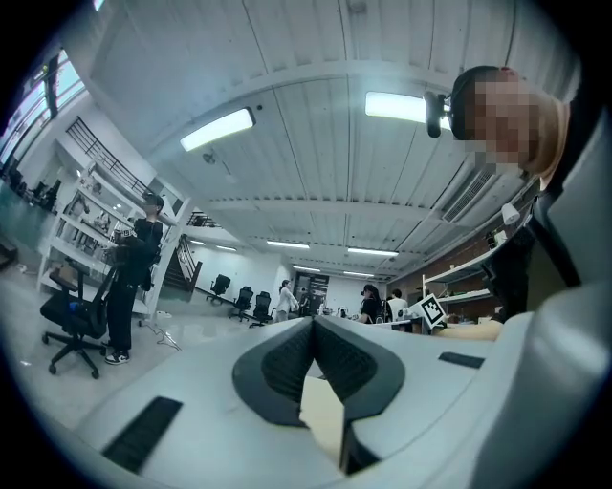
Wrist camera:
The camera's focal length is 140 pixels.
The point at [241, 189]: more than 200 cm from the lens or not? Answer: yes
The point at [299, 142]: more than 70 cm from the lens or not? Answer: yes
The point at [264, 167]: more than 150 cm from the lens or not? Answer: yes
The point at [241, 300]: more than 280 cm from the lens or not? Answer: yes
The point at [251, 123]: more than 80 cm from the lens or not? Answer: yes
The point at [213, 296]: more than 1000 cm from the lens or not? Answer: no
